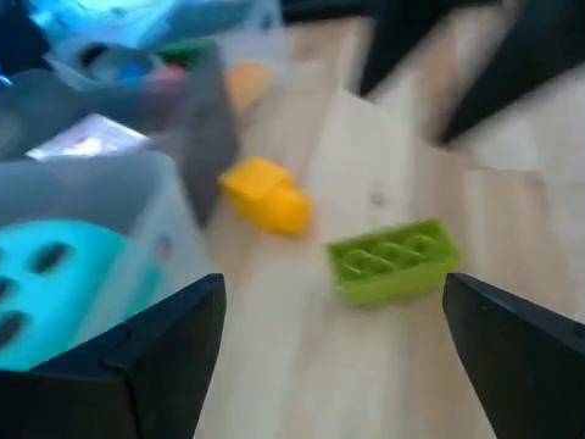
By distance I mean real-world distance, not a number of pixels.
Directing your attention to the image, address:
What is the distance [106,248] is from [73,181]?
0.077m

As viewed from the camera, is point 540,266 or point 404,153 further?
point 404,153

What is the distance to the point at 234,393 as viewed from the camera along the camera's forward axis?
7.57 inches

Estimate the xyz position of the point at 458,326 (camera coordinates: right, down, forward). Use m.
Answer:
(0.042, 0.027, 0.097)

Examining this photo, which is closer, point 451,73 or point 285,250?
point 285,250

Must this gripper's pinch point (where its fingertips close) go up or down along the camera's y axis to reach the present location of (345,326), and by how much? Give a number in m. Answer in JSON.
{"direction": "down", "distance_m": 0.035}

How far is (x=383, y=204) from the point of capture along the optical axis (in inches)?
10.11

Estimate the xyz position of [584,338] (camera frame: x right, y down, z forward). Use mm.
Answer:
(51, 21, 67)

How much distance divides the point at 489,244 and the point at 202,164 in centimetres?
18.6

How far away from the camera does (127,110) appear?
1.183 ft

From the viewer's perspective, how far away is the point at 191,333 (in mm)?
82

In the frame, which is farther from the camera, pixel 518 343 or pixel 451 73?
pixel 451 73

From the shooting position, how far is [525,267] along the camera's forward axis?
0.664ft

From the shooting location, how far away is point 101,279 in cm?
15.6

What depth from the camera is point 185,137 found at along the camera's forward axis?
0.799 feet

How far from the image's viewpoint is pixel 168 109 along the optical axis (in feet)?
1.139

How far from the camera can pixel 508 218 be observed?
0.226 metres

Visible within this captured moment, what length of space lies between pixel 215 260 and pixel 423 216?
135 millimetres

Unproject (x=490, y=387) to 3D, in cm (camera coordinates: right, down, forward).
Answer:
(4.3, 3.7, 8.4)

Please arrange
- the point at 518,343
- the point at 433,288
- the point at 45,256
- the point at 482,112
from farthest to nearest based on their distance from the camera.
the point at 433,288
the point at 45,256
the point at 482,112
the point at 518,343

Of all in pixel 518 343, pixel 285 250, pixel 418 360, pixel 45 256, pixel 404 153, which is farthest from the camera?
pixel 404 153

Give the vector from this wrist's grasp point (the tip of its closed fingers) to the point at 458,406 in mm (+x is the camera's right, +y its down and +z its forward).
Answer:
(58, 60, 56)

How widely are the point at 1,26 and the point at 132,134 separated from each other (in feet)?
11.069

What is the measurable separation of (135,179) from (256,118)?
0.579ft

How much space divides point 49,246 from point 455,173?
234 millimetres

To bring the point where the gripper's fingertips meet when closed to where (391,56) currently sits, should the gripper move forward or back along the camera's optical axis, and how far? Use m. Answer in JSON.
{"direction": "forward", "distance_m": 0.046}

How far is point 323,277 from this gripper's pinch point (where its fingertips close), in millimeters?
119
